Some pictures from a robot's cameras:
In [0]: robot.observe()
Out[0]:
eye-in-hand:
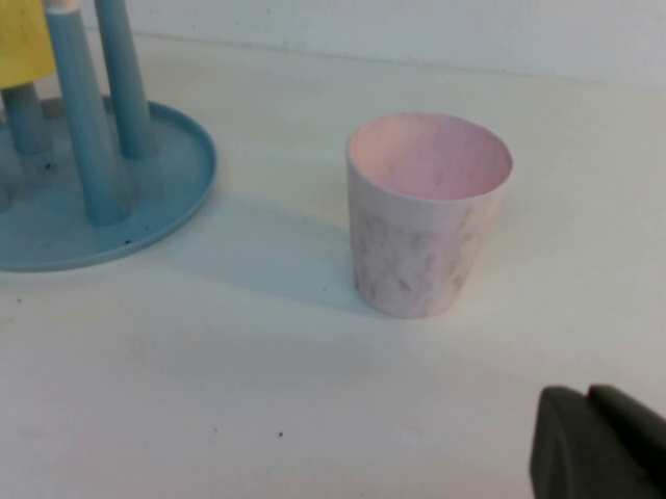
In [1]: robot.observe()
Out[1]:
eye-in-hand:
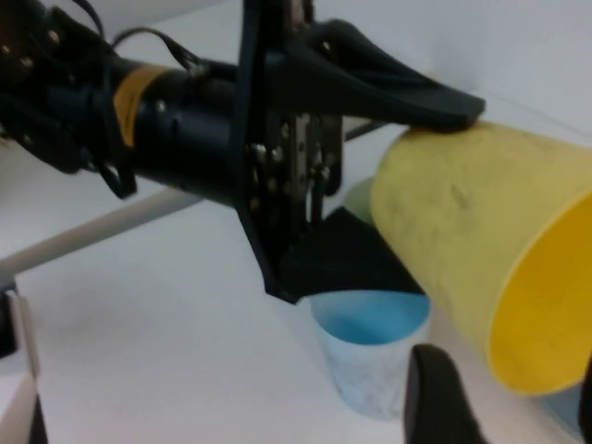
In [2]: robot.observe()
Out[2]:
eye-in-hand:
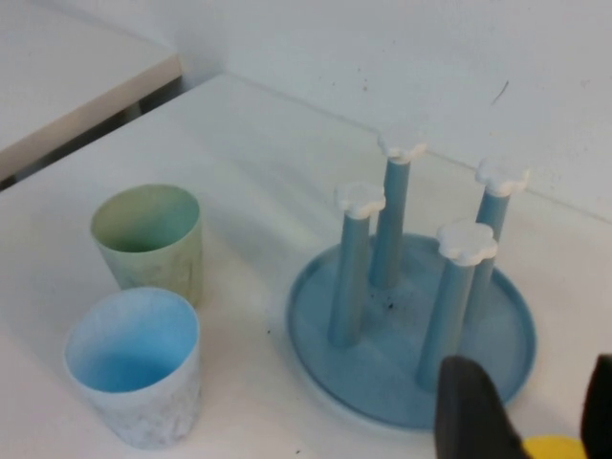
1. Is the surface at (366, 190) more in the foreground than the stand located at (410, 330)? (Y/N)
Y
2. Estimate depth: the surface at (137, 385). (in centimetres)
39.5 cm
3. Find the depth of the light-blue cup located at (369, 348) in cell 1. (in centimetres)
32.0 cm
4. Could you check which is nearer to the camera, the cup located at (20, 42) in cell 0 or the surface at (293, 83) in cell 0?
the cup located at (20, 42) in cell 0
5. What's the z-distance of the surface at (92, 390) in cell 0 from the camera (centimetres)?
29.9 cm
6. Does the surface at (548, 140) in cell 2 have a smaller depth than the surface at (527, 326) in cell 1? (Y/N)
N
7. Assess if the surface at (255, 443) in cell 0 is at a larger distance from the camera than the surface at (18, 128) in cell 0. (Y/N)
N
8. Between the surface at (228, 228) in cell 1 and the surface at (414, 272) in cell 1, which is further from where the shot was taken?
the surface at (228, 228) in cell 1
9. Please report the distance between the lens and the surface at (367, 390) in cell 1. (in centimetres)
35.5 cm
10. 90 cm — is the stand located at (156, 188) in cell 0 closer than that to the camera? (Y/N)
Y
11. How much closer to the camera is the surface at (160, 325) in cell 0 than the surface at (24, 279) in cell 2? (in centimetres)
17.6 cm
